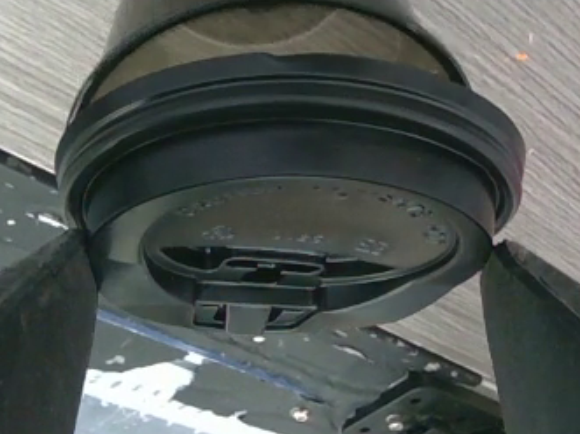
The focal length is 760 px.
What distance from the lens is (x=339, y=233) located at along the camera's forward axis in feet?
0.43

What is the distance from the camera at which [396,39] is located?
0.14 m

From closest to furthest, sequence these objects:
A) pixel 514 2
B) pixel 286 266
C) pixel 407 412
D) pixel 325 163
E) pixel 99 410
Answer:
pixel 325 163 < pixel 286 266 < pixel 514 2 < pixel 99 410 < pixel 407 412

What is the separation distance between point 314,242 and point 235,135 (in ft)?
0.09

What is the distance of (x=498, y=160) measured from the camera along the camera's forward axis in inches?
5.02

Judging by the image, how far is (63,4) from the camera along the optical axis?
0.24 metres

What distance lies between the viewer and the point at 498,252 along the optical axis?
13.4cm

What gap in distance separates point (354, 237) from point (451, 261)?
2.0 cm

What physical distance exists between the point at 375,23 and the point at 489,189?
36mm

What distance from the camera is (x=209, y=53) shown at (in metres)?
0.13

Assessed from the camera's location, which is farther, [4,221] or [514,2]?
[4,221]

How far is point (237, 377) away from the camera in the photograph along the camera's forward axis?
0.41 m

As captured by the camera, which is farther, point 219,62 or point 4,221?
point 4,221

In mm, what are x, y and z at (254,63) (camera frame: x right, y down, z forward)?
(-5, -24, 116)

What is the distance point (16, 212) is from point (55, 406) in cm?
20.2

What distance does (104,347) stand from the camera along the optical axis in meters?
0.38

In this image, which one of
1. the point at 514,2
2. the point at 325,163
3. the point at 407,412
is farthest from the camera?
the point at 407,412

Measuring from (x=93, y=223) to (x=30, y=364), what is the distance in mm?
30

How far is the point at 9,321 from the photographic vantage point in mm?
102

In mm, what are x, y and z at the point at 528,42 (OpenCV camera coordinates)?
(84, -61, 260)

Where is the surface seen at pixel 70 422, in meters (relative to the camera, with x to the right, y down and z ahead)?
(-0.036, 0.034, 0.130)

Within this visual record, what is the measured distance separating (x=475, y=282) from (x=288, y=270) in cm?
24.0
